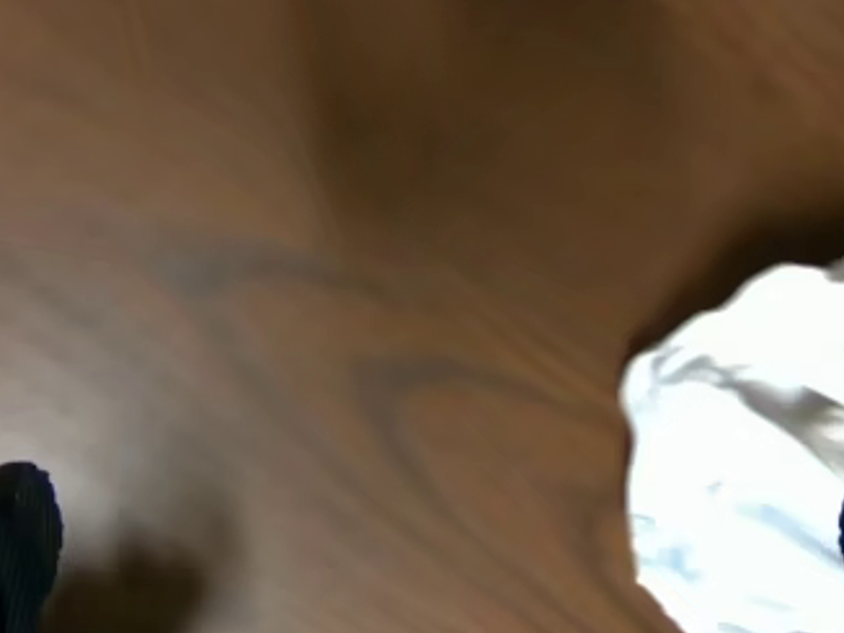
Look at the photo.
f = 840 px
The lateral move that lines the hand up with the white cloth at (806,409) is 151 mm right.
The camera sees the white cloth at (806,409) at a depth of 359 mm.
